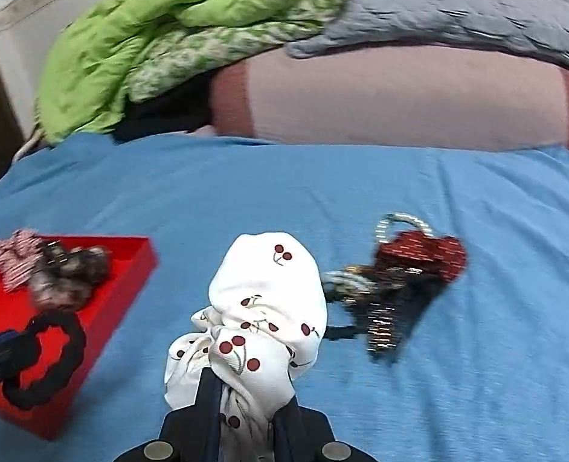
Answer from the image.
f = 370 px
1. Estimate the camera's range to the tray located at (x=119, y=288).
32.6 cm, roughly.
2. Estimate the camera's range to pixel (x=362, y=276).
33.7 cm, roughly.
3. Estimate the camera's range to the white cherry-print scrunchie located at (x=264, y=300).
11.1 cm, roughly.
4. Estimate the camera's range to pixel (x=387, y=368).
26.1 cm, roughly.
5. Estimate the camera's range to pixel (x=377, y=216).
43.4 cm, roughly.
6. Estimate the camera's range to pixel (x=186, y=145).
69.4 cm, roughly.
